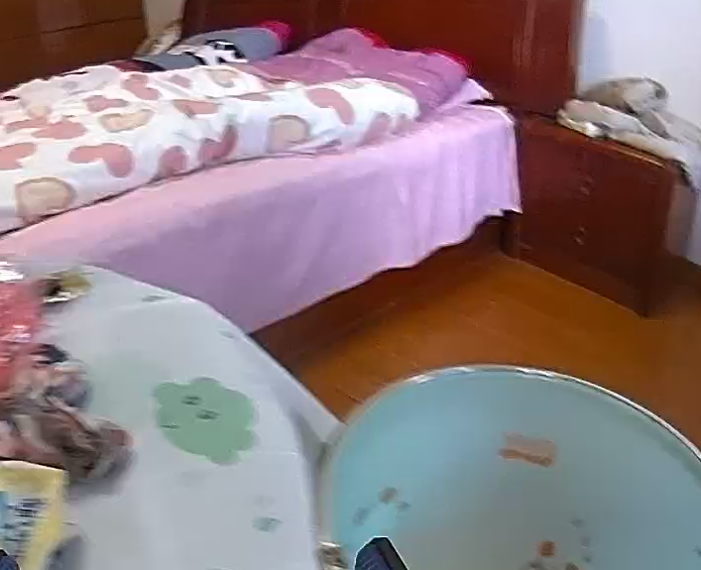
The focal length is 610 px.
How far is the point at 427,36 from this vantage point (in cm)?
207.4

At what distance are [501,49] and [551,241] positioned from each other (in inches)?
25.16

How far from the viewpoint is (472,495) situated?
0.366 metres

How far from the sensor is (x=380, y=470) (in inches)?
12.65

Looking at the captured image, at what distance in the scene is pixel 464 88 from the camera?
1.863m

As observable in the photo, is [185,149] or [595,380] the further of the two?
[595,380]

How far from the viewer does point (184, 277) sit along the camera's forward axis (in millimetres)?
1111

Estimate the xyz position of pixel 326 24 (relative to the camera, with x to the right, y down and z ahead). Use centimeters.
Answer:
(-3.9, -107.3, 237.6)

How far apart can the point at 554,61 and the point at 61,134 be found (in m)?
1.479

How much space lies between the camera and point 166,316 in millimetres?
350

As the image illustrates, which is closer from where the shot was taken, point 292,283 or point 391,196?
point 292,283

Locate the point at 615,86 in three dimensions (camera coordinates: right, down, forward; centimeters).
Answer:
(89.6, -66.5, 181.2)

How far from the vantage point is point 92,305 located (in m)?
0.360

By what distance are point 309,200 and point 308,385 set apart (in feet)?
1.319

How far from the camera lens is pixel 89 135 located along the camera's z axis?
1099mm

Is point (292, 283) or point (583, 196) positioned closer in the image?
point (292, 283)

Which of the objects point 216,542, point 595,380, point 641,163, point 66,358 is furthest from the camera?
point 641,163

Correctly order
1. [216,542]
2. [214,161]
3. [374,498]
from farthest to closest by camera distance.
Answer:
[214,161] > [374,498] > [216,542]

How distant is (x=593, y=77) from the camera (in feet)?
6.330

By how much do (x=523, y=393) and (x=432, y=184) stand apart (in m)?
1.311

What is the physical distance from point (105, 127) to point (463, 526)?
3.474 ft

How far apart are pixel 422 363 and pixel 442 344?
0.106 meters

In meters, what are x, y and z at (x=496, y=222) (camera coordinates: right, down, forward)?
(0.490, -0.216, 2.003)
